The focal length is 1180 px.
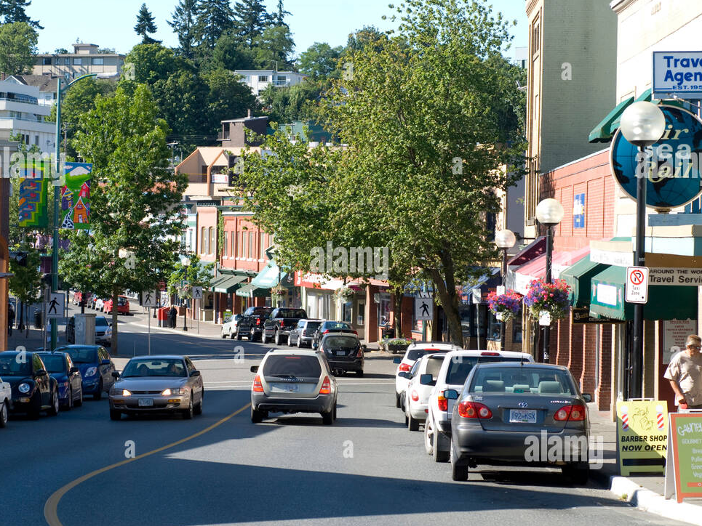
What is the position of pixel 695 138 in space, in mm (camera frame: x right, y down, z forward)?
(5414, -1962, 18646)

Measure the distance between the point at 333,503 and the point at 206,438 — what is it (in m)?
8.38

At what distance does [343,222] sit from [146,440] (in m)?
28.0

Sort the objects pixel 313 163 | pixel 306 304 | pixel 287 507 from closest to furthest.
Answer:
1. pixel 287 507
2. pixel 313 163
3. pixel 306 304

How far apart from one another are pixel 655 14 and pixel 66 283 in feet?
136

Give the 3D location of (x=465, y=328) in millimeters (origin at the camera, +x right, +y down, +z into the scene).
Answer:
(5460, 3112, 56382)

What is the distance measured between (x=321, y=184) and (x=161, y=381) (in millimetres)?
32165

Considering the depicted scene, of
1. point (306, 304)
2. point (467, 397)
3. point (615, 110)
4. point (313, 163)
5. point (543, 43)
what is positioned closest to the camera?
point (467, 397)

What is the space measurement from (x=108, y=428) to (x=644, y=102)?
1342 centimetres

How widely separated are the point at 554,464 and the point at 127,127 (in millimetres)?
49523

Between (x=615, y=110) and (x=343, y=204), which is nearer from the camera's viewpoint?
(x=615, y=110)

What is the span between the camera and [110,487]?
46.3 feet

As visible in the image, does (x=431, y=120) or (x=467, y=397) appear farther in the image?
(x=431, y=120)

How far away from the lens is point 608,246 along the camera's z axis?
19365mm

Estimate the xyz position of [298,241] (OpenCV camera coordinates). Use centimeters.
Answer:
(-243, -99, 5479)

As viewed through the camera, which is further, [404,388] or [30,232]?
[30,232]

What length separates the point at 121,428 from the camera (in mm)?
24004

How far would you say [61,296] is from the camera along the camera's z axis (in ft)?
133

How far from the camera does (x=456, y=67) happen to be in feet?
141

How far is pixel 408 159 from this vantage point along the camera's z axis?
1689 inches

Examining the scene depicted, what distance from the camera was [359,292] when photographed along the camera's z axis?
6754 centimetres

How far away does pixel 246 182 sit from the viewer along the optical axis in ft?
207

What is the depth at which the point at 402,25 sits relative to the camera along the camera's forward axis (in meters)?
43.8
